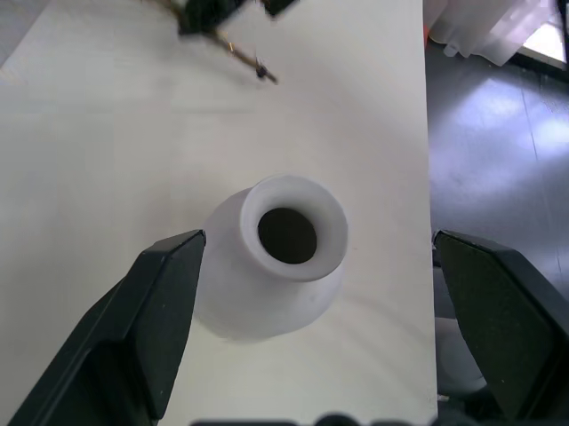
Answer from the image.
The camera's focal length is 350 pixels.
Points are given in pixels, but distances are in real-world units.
[request] I'm wondering how far the spot at (236, 110) is from the spot at (530, 389). Answer in a sentence.
[reply] From the spot at (530, 389) to the spot at (236, 110) it is 29.6 cm.
[request] Which is closer: the spot at (260, 99), the spot at (530, 389)? Answer in a sentence.
[reply] Comparing the spot at (260, 99) with the spot at (530, 389), the nearer to the camera is the spot at (530, 389).
[request] Please tell me the depth of the spot at (175, 220) as seen from the camera. Answer in a sentence.
[reply] Relative to the camera, the spot at (175, 220) sits at a depth of 26.9 cm.
[request] Need the farther of the spot at (521, 284) and the spot at (226, 106) from the camera. Answer in a sentence.
[reply] For the spot at (521, 284) versus the spot at (226, 106), the deeper object is the spot at (226, 106).
